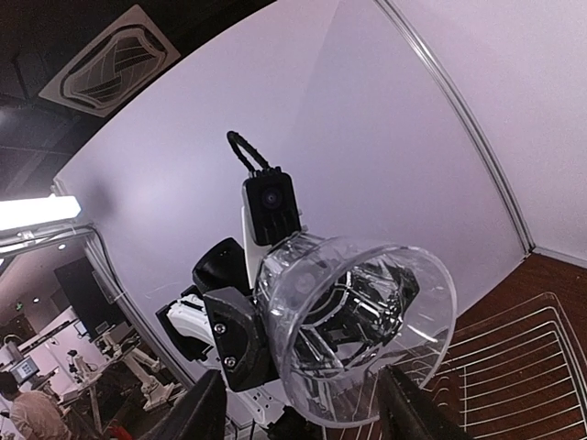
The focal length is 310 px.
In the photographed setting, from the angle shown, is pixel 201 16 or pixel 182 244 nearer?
pixel 182 244

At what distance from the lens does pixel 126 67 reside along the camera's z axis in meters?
1.956

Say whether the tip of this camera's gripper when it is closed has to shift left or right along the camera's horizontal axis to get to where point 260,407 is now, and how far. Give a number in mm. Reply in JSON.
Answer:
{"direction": "left", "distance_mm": 72}

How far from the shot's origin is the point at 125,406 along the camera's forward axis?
295.8 cm

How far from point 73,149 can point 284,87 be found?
296.6cm

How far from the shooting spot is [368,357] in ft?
0.464

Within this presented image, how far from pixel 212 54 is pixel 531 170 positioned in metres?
0.818

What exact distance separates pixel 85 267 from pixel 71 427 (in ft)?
9.301

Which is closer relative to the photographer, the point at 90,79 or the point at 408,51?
the point at 408,51

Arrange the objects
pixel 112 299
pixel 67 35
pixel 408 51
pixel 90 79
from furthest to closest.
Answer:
pixel 90 79 > pixel 67 35 > pixel 112 299 > pixel 408 51

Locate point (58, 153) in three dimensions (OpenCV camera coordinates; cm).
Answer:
(-237.0, -63.7, 240.2)

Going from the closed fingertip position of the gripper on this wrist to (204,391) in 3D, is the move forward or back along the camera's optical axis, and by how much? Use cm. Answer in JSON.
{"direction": "back", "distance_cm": 1.8}

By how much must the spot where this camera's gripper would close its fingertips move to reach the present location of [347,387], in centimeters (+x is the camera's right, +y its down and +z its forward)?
(2.1, 2.5, 3.8)

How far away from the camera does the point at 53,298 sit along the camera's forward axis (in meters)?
3.203

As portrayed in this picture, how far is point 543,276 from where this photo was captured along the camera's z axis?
1.893ft

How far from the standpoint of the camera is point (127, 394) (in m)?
3.165

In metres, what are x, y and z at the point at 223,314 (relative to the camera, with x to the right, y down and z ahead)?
(-0.043, 0.056, 0.172)

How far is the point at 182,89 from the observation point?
2.244ft

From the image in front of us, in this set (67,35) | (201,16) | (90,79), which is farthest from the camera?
(201,16)

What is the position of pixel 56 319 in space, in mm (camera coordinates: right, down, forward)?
(-3136, 1320, 3048)

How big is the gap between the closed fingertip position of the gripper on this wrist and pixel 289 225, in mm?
143

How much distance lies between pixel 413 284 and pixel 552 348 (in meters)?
0.532

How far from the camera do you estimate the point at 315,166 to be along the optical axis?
70.9 cm

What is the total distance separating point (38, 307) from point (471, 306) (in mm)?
4527

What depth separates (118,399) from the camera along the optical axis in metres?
2.986

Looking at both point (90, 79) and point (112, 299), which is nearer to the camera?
point (112, 299)

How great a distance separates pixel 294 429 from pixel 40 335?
3.962 m
